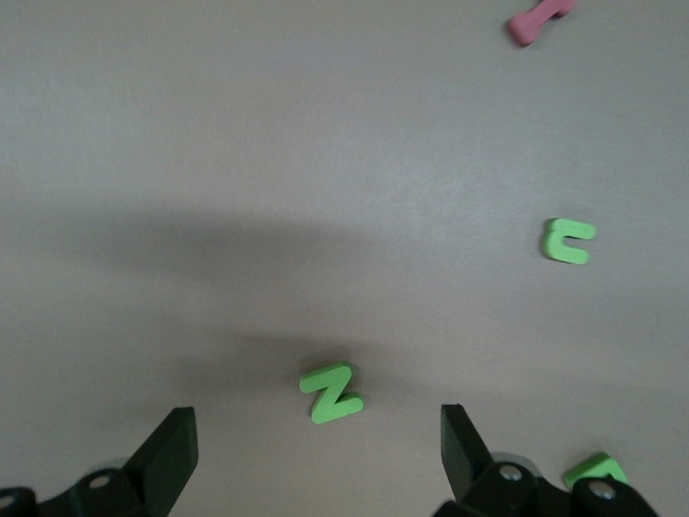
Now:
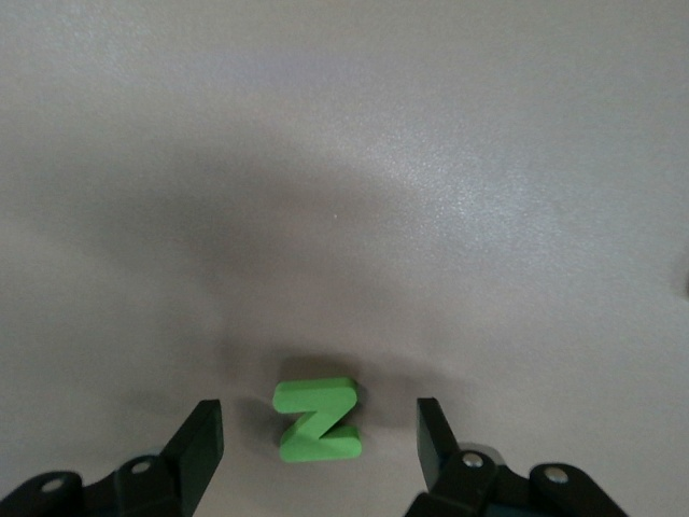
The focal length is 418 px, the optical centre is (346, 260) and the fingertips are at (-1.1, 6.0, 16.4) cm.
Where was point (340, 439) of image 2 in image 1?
[348, 401]
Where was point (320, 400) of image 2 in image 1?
[329, 378]
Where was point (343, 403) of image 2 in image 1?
[343, 377]
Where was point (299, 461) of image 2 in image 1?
[326, 421]
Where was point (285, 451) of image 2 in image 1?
[316, 417]
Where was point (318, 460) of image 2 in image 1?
[337, 418]
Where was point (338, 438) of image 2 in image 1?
[346, 401]
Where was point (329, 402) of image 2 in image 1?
[335, 378]
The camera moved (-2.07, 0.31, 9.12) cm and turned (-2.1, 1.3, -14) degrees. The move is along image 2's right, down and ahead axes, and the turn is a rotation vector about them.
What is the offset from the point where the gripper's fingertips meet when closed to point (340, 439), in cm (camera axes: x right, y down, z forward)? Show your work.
Match in image 1: (348, 401)
Lens distortion: small
Without the rotation = (348, 401) rotated by (2.1, -1.3, 14) degrees = (307, 380)
Shift in y = 380 − 439 = -59 px
Pixels from centre = 380 − 260 = 120 px
Depth = (focal length × move down − pixels from centre × move ahead) ÷ shift = (418 × 0.31 − 120 × 9.12) ÷ (-59) = (129.58 − 1094.4) ÷ (-59) = -964.82 ÷ (-59) = 16.4 cm
Right of the camera = (x − centre x) × depth ÷ focal length = (340 − 346) × 16.4 ÷ 418 = -0.2 cm
Down from the camera = (y − centre y) × depth ÷ focal length = (439 − 260) × 16.4 ÷ 418 = 7.0 cm
Offset = (right, down, depth) − fingertips = (-0.2, 7.0, 16.4) − (-1.1, 6.0, 16.4) = (0.9, 1.0, 0.0) cm
Between the fingers? maybe
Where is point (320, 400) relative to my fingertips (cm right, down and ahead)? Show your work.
Match in image 1: (329, 378)
Lens distortion: small
Without the rotation = (329, 378) rotated by (2.1, -1.3, 14) degrees = (294, 353)
Shift in y = 353 − 400 = -47 px
Pixels from centre = 353 − 260 = 93 px
Depth = (focal length × move down − pixels from centre × move ahead) ÷ shift = (418 × 0.31 − 93 × 9.12) ÷ (-47) = (129.58 − 848.16) ÷ (-47) = -718.58 ÷ (-47) = 15.3 cm
Right of the camera = (x − centre x) × depth ÷ focal length = (320 − 346) × 15.3 ÷ 418 = -1.0 cm
Down from the camera = (y − centre y) × depth ÷ focal length = (400 − 260) × 15.3 ÷ 418 = 5.1 cm
Offset = (right, down, depth) − fingertips = (-1.0, 5.1, 15.3) − (-1.1, 6.0, 16.4) = (0.1, -0.9, -1.1) cm
Between the fingers? yes
